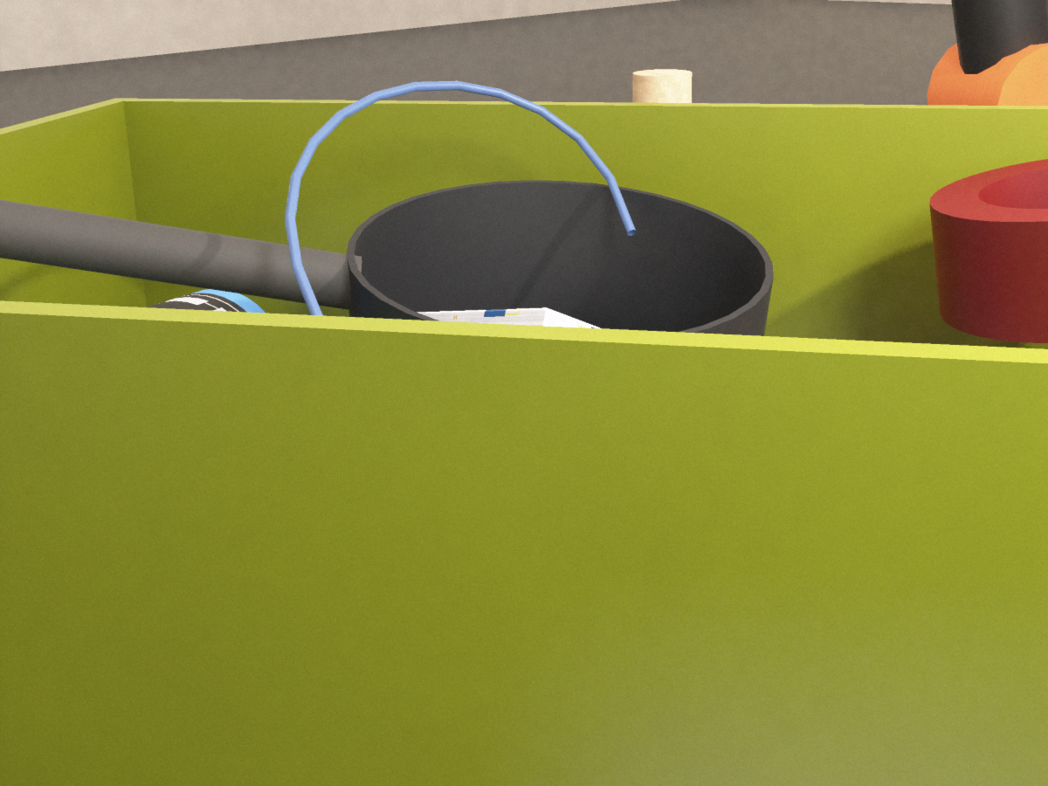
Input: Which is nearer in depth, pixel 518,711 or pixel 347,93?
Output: Pixel 518,711 is nearer the lens.
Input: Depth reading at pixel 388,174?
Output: Roughly 74.5 cm.
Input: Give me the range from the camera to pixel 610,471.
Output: Close to 34.2 cm.
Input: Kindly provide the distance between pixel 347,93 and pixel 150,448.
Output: Somewhere around 224.4 cm.
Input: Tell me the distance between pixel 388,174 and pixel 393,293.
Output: ~13.5 cm
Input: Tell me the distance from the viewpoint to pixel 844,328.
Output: It's roughly 71.3 cm from the lens.
